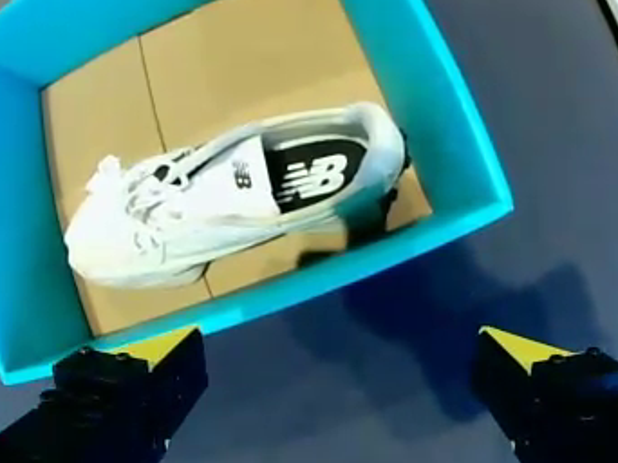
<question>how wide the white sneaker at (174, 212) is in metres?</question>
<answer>0.073 m.</answer>
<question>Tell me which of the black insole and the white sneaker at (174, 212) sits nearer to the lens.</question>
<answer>The white sneaker.</answer>
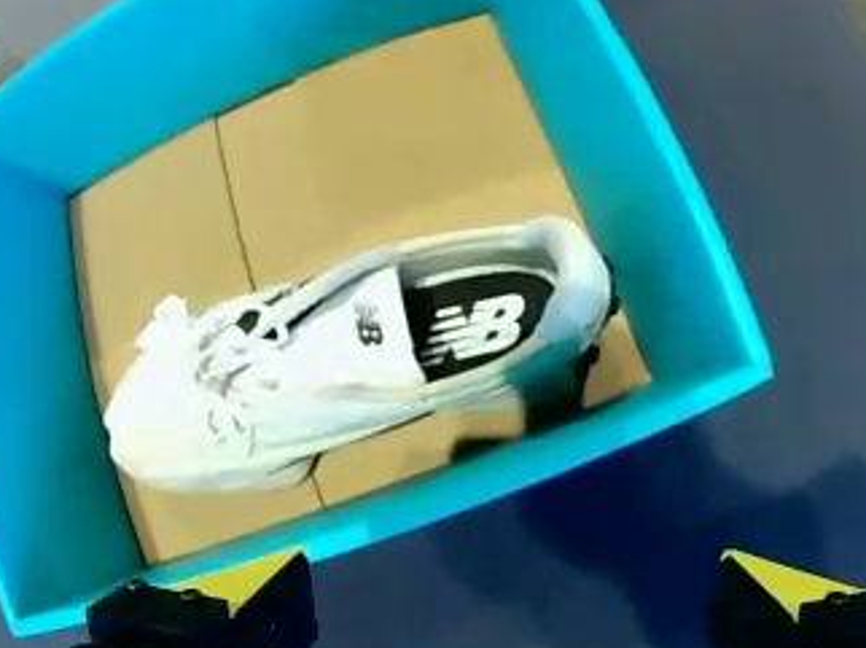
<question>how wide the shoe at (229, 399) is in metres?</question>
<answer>0.073 m.</answer>
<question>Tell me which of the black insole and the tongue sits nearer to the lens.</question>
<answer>The tongue.</answer>
